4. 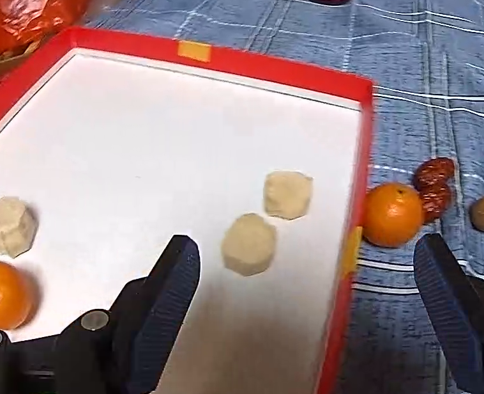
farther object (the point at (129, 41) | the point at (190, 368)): the point at (129, 41)
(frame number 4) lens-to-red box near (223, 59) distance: 11 in
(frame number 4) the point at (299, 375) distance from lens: 6 in
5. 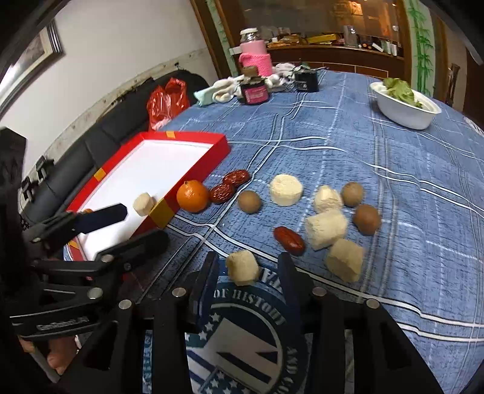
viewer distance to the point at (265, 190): 8 in
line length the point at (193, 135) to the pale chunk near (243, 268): 9 in
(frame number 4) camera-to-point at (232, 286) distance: 8 in
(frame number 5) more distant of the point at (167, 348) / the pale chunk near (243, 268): the pale chunk near (243, 268)
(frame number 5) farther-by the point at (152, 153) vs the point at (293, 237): 7 in
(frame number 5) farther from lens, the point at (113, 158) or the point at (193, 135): the point at (113, 158)
